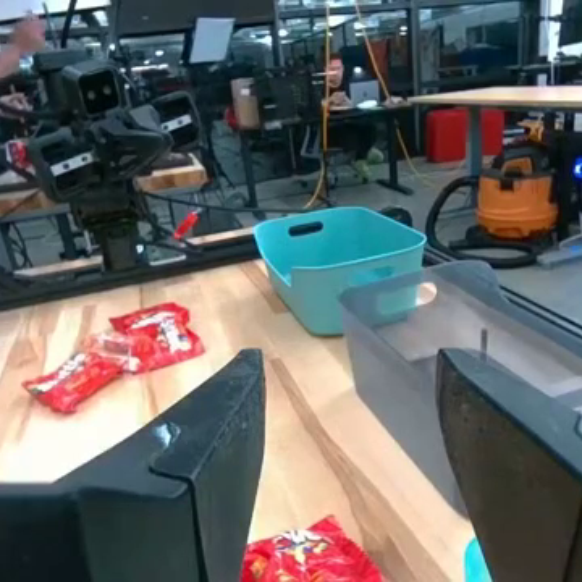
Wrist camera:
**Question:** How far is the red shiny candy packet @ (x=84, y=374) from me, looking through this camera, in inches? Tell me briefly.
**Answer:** The z-distance from the camera to the red shiny candy packet @ (x=84, y=374) is 18.5 in.

